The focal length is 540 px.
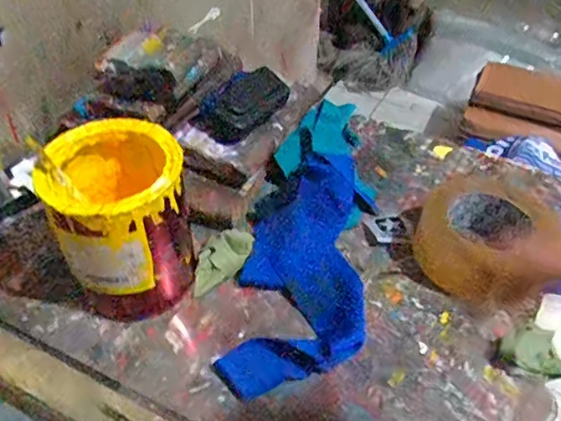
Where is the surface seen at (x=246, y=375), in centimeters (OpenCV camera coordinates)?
(-2.7, 13.1, 43.4)

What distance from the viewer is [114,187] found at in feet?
1.583

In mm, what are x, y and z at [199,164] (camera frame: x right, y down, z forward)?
(-81, -46, 544)

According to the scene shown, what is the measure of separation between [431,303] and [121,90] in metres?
0.367

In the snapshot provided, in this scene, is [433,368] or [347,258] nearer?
[433,368]

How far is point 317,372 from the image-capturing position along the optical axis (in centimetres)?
43.3

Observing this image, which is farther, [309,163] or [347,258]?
[309,163]

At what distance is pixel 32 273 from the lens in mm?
492

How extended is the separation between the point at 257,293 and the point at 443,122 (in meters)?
1.164

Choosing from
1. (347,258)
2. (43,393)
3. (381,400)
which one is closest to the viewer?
(43,393)

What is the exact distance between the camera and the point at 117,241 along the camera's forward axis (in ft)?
1.295

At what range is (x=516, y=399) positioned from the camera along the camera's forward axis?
42.2cm

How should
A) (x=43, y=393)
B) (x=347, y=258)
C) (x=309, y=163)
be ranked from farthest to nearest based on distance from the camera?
(x=309, y=163), (x=347, y=258), (x=43, y=393)

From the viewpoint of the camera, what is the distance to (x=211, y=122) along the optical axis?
577 mm

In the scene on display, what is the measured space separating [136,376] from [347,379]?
0.168 metres

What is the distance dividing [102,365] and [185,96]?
276mm

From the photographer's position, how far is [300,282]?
0.491 m

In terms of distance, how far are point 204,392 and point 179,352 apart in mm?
42

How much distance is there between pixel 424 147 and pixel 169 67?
0.296 m

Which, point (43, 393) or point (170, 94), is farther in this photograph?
point (170, 94)

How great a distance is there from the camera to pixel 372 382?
431 millimetres

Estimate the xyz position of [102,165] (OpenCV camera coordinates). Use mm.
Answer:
(-155, -39, 472)

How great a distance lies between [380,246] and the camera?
20.55 inches
